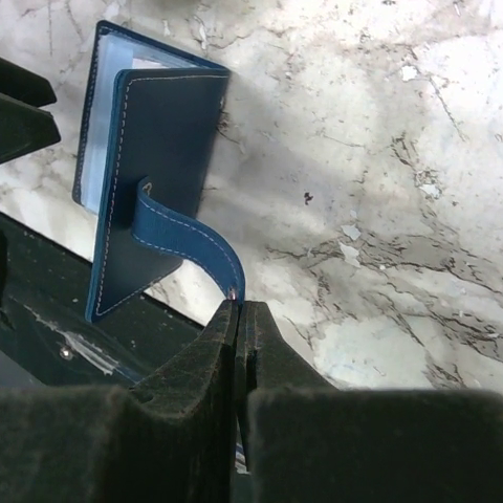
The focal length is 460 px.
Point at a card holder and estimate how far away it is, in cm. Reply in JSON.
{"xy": [155, 89], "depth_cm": 16.9}
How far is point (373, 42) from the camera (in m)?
0.176
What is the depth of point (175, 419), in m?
0.041
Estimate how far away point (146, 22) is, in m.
0.233
